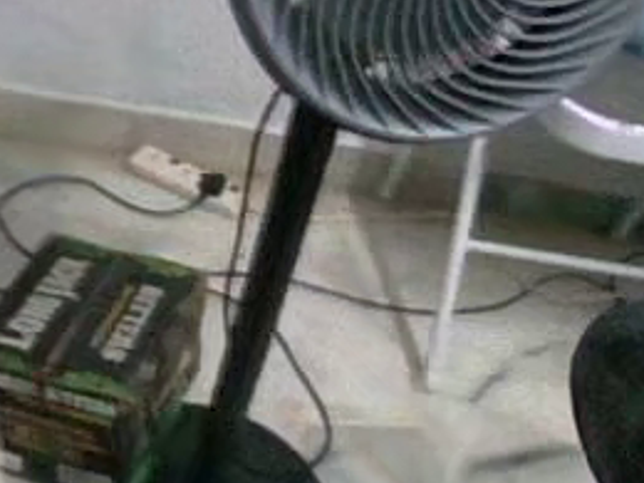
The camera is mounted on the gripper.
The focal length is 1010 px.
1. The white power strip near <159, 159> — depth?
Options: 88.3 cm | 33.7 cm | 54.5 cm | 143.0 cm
143.0 cm
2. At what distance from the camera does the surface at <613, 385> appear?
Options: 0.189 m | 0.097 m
0.097 m
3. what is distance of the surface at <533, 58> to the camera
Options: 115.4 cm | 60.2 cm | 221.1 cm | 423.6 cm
60.2 cm
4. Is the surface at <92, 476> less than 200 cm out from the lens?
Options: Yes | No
Yes
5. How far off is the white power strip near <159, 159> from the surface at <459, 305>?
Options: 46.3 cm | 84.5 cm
46.3 cm
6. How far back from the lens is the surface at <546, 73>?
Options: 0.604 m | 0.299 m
0.604 m
